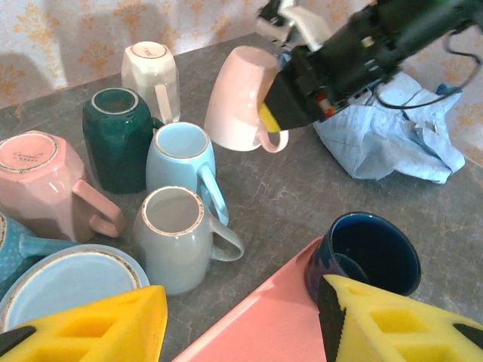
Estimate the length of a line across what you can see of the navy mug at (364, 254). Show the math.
Actual size ≈ 10.0 cm
Edge pixels: (310, 260), (415, 250)
Size in the image = sqrt((415 - 310)^2 + (260 - 250)^2) = 105 px
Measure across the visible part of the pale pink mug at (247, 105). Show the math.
Actual size ≈ 11.9 cm
Edge pixels: (245, 151), (250, 46)
Size in the image = sqrt((250 - 245)^2 + (151 - 46)^2) = 105 px
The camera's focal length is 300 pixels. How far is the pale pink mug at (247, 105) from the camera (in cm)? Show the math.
Depth = focal length * actual size / size in the image = 300 * 11.9 / 105 = 34.0 cm
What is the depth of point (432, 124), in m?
0.510
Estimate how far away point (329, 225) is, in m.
0.397
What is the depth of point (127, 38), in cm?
51.7
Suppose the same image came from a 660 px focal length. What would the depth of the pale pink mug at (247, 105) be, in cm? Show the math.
Depth = focal length * actual size / size in the image = 660 * 11.9 / 105 = 74.8 cm
